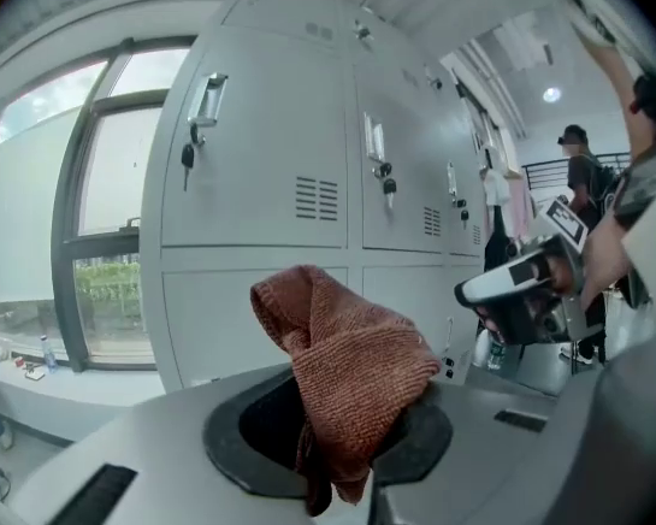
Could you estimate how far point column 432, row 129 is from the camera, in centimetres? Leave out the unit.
41.3
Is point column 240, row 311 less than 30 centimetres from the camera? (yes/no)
Yes
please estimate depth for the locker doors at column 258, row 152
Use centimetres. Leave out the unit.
20.9
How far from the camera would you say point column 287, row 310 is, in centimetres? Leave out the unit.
9.5
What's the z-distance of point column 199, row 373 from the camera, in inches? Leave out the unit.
6.9
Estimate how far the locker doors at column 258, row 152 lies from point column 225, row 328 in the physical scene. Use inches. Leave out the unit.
9.0
